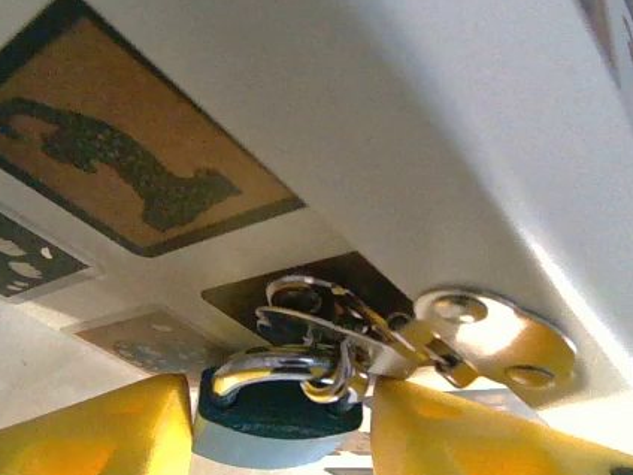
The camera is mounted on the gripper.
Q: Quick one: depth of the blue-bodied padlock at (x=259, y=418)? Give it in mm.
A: 87
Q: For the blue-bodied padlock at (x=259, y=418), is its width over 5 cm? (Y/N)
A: N
